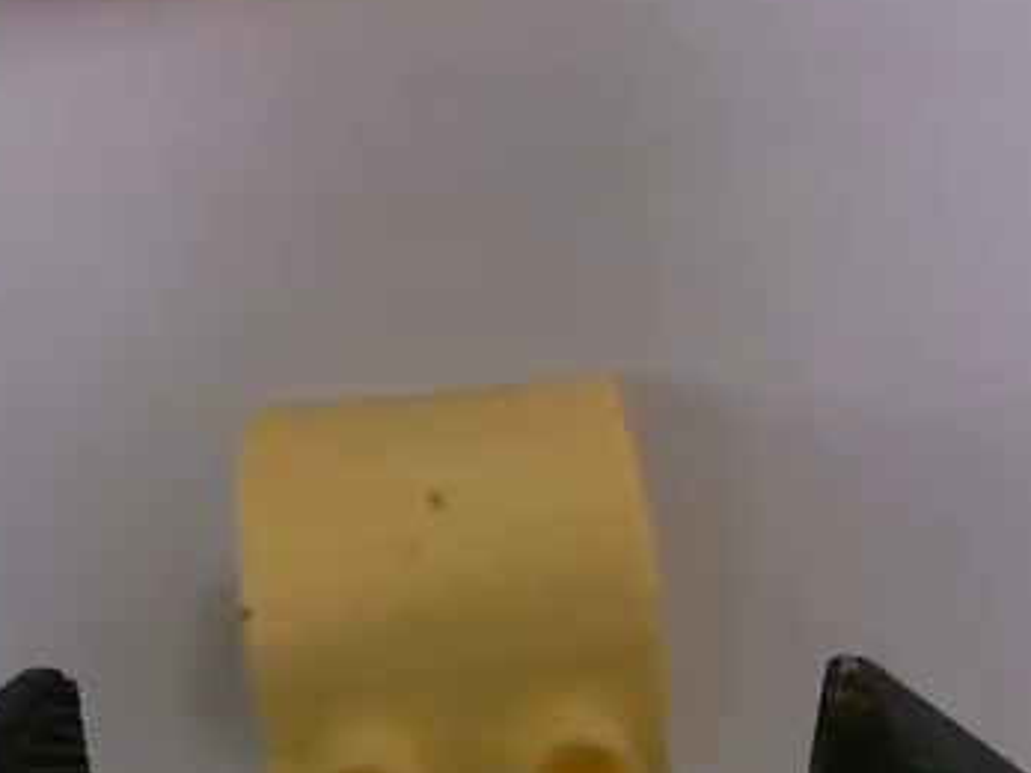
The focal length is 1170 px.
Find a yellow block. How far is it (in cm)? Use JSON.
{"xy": [450, 578], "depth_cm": 8.5}
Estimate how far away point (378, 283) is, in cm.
9.9
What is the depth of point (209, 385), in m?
0.10
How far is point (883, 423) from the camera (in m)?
0.10
